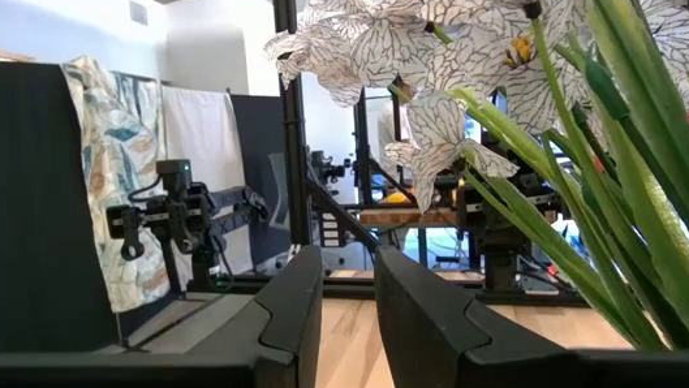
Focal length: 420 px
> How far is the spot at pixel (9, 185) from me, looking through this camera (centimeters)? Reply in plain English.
Along the camera's viewing axis, the spot at pixel (9, 185) is 179.6 cm out.
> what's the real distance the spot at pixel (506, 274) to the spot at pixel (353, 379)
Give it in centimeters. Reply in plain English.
The straight-line distance between the spot at pixel (506, 274) and the spot at pixel (353, 379) is 35.3 cm.
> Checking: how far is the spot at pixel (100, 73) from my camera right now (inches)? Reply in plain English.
The spot at pixel (100, 73) sits 85.4 in from the camera.
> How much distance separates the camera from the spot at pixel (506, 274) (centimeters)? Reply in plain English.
In camera coordinates, the spot at pixel (506, 274) has a depth of 72.0 cm.
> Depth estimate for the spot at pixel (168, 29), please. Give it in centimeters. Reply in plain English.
The spot at pixel (168, 29) is at a depth of 352.2 cm.
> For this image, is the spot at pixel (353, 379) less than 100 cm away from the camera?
yes
